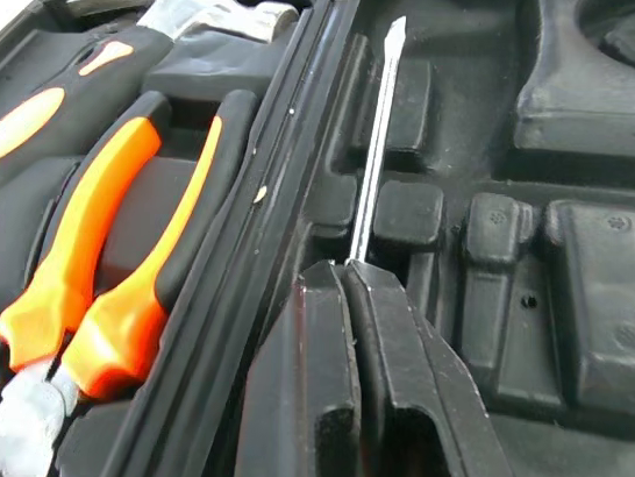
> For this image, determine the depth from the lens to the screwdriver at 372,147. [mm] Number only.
144
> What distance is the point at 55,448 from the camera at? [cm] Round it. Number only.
10
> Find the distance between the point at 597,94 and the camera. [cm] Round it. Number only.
13
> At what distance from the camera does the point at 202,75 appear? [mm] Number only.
163
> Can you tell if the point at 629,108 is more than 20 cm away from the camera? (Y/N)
N.
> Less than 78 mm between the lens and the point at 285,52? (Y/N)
N.
